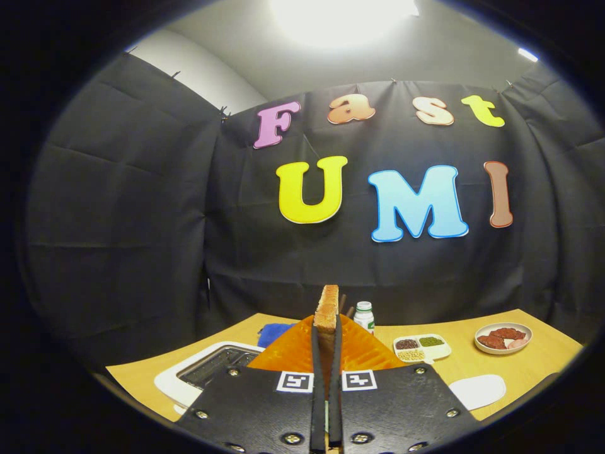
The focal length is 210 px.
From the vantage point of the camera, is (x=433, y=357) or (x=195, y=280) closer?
(x=433, y=357)

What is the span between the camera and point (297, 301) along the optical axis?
83.1cm

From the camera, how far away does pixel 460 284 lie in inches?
22.63

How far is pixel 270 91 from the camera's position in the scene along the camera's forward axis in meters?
1.857

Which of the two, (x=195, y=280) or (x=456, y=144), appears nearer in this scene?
(x=456, y=144)

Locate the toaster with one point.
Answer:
[215, 369]

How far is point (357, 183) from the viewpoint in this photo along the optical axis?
30.95 inches

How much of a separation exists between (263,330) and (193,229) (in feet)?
2.411

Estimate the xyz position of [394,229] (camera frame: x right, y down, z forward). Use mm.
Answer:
(335, 10, 699)

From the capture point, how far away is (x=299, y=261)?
0.848 meters

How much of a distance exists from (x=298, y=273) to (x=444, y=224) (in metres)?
0.621

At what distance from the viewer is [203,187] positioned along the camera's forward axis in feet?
3.544

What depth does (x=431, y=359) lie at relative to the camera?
35.8 centimetres

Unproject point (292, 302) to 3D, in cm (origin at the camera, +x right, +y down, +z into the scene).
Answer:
(-5.0, 37.5, 84.1)

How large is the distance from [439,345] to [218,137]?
161.3 cm

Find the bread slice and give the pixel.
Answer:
[327,309]

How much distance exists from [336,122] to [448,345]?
44.15 inches

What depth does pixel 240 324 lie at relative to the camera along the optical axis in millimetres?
745

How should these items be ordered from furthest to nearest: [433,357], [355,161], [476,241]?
[355,161] > [476,241] > [433,357]
